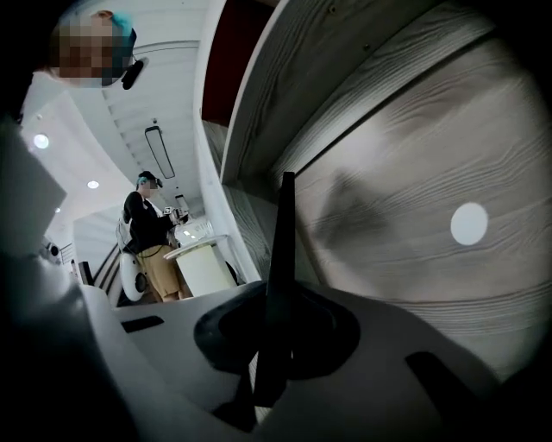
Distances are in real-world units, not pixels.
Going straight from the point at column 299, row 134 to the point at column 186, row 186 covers 366.8 cm.
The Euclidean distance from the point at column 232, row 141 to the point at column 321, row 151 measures 13.6 cm.
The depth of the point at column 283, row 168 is 26.4 cm.
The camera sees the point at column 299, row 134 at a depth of 19.5 cm.
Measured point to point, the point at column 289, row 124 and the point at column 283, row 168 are 10.1 cm apart.
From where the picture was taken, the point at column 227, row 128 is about 30.6 cm away.
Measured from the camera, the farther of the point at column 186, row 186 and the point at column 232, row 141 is the point at column 186, row 186.
